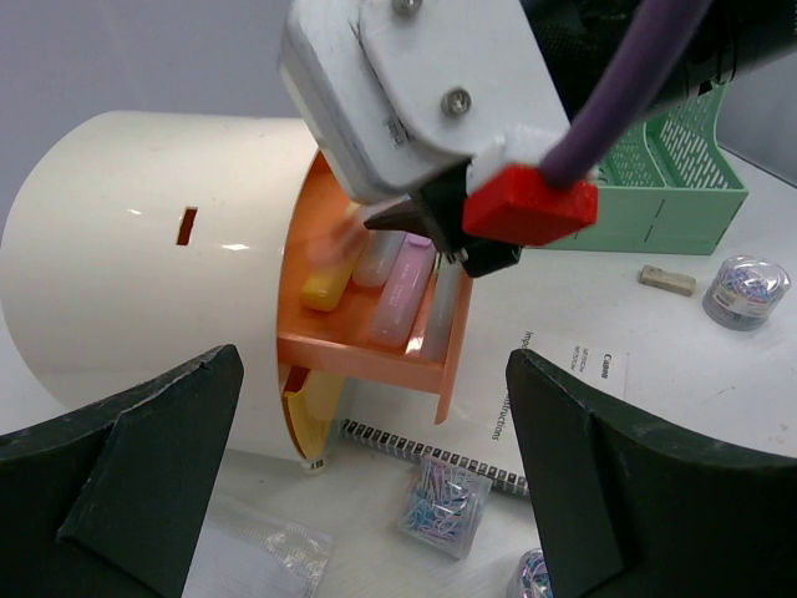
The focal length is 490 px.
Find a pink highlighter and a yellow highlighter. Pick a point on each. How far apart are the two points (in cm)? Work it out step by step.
Pink highlighter: pixel (396, 310), depth ≈ 27.5 cm
Yellow highlighter: pixel (325, 285), depth ≈ 28.5 cm
Offset in the image plane ≈ 4.3 cm
Depth offset = 28.5 - 27.5 = 1.0 cm
Straight-line distance = √(offset in the image plane² + depth offset²) = √(4.3² + 1.0²) = 4.4 cm
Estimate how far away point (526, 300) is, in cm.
53.1
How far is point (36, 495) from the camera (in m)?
0.065
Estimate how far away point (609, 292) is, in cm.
53.5
